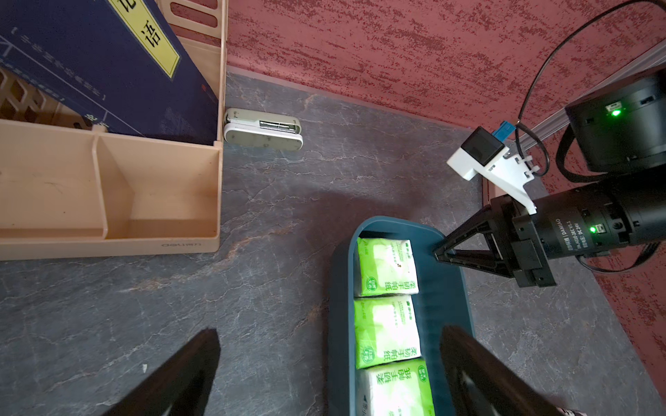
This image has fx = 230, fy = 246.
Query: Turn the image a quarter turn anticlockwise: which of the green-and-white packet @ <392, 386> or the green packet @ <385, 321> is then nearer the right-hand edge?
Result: The green-and-white packet
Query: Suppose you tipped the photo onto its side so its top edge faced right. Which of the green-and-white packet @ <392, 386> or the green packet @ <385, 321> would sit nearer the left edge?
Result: The green-and-white packet
